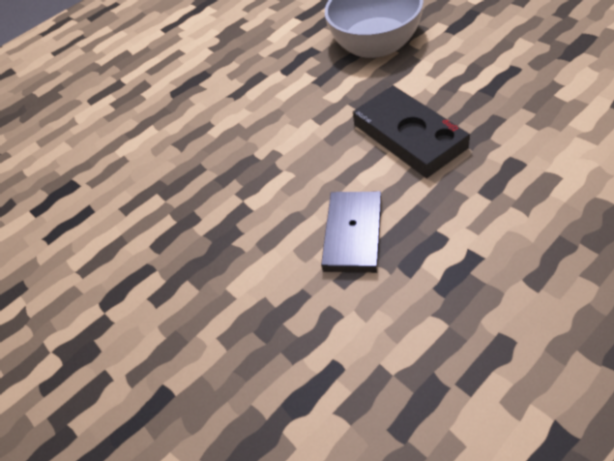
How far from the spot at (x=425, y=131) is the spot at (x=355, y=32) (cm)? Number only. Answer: 16
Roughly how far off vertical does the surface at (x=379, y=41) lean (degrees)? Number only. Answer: 11
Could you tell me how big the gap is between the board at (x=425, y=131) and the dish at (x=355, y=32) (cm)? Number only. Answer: 6
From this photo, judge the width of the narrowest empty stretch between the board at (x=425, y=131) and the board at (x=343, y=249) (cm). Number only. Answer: 5
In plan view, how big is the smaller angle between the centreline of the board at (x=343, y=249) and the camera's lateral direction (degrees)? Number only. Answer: 83
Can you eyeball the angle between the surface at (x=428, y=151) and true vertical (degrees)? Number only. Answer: 90
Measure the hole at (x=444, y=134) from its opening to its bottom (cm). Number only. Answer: 1
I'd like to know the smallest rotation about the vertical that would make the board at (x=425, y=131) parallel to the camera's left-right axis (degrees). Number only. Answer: 53
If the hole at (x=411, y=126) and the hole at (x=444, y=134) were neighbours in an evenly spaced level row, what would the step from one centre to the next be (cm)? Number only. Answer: 3
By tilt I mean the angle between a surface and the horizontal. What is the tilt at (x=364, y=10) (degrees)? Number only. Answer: 58
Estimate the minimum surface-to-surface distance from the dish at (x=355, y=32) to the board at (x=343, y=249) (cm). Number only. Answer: 20
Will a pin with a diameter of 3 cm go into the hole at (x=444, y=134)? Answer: no
